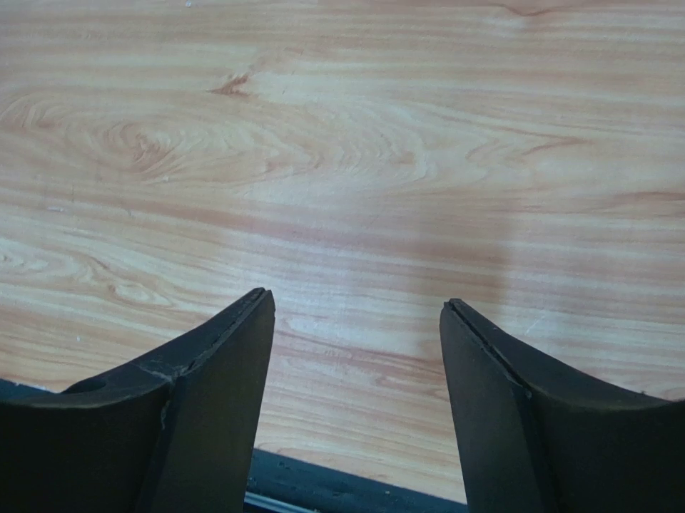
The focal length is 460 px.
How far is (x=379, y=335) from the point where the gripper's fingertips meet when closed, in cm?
9.8

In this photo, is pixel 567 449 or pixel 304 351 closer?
pixel 567 449

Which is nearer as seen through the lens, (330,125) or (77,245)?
(330,125)

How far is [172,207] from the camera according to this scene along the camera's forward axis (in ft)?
0.908

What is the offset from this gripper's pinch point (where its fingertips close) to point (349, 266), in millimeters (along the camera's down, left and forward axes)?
(-11, 0, 97)

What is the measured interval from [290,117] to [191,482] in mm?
209

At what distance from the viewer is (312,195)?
0.252 meters

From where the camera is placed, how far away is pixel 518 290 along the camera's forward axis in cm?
22.3

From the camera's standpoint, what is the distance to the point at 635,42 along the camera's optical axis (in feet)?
0.682

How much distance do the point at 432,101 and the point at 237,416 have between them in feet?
0.605

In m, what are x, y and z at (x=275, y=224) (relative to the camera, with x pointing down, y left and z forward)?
(-0.018, 0.037, 0.258)

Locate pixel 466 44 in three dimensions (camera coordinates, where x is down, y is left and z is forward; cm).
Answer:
(-10.7, -6.3, 22.9)

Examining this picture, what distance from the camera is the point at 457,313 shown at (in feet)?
0.403

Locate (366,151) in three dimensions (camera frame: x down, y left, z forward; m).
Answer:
(-0.056, -0.013, 0.244)

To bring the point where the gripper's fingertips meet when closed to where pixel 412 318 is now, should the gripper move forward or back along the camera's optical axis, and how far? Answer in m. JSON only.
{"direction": "forward", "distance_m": 0.088}

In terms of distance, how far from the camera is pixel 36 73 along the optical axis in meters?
0.305

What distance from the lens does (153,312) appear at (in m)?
0.281

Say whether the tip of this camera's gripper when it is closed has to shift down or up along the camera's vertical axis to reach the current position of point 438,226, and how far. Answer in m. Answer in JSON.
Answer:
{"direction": "up", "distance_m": 0.032}

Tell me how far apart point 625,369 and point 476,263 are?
8.4 centimetres

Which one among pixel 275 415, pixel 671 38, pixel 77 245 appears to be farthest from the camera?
pixel 77 245

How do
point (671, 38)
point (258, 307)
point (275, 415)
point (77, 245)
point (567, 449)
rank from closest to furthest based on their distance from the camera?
point (567, 449), point (258, 307), point (671, 38), point (275, 415), point (77, 245)

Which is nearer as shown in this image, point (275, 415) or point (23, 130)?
point (275, 415)

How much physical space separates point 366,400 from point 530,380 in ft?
0.579

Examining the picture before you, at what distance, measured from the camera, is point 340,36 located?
248 millimetres

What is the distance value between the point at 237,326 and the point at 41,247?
257 mm

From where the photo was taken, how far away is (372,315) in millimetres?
243

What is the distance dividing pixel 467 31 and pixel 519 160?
0.234 ft
